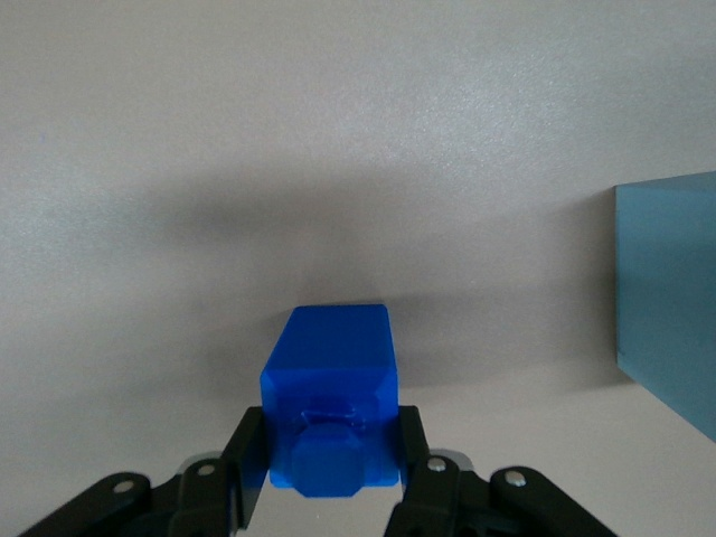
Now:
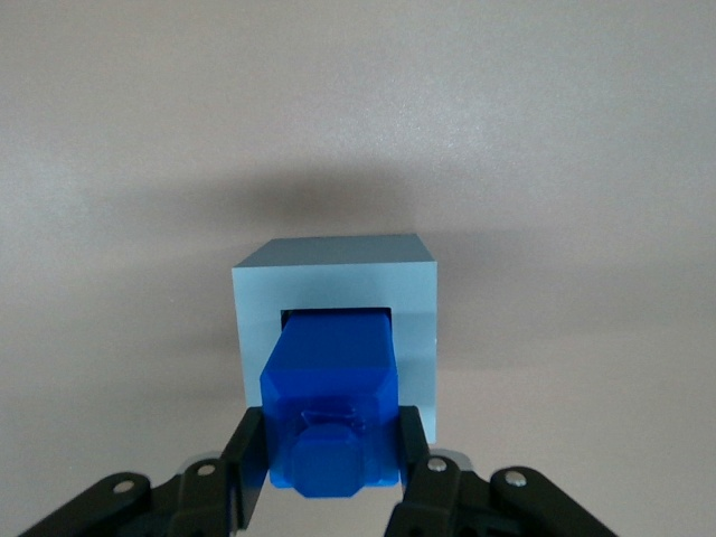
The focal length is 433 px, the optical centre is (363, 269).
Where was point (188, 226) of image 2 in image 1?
[507, 182]
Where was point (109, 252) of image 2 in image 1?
[393, 227]
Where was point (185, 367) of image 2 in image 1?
[489, 377]
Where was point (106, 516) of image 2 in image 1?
on the gripper
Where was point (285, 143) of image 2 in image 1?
[651, 54]
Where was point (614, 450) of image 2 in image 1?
out of view
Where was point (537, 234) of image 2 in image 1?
out of view
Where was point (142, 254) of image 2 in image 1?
[440, 226]
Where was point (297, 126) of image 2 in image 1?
[669, 28]
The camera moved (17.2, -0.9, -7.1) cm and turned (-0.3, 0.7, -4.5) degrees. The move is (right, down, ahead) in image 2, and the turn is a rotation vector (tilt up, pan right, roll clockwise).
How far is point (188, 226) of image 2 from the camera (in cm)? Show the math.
Match in image 1: (507, 182)
Lens distortion: small
With the camera's turn undone = (507, 182) rotated by (0.3, -0.7, 4.5) degrees = (508, 191)
Parallax in x = 508 - 188 = 320 px
Pixels from centre = 508 - 363 = 145 px
Depth = (focal length * move right - pixels from centre * move ahead) / parallax = (433 * 17.2 - 145 * (-7.1)) / 320 = (7447.6 - (-1029.5)) / 320 = 8477.1 / 320 = 26.5 cm
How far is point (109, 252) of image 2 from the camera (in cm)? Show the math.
Match in image 1: (393, 227)
Lens distortion: small
With the camera's turn undone = (393, 227) rotated by (0.3, -0.7, 4.5) degrees = (391, 227)
Parallax in x = 391 - 109 = 282 px
Pixels from centre = 391 - 363 = 28 px
Depth = (focal length * move right - pixels from centre * move ahead) / parallax = (433 * 17.2 - 28 * (-7.1)) / 282 = (7447.6 - (-198.8)) / 282 = 7646.4 / 282 = 27.1 cm
